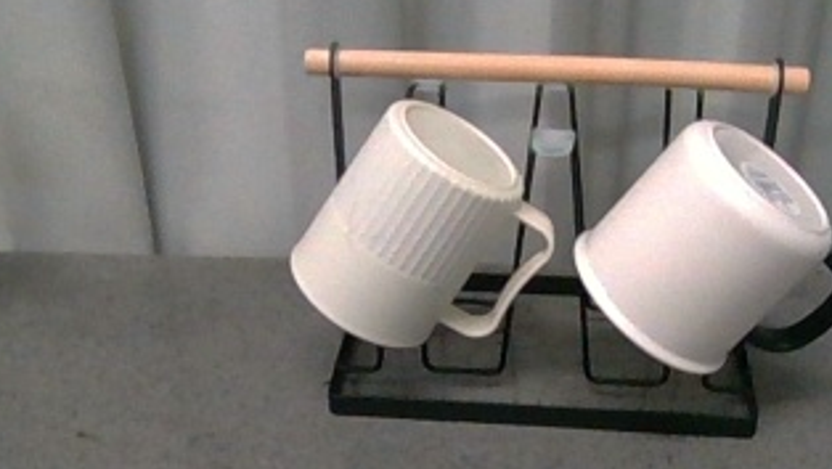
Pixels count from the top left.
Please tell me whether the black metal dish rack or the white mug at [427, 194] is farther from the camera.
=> The black metal dish rack.
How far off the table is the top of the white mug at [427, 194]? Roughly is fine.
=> 158 millimeters.
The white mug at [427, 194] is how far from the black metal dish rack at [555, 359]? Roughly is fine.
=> 163 millimeters.
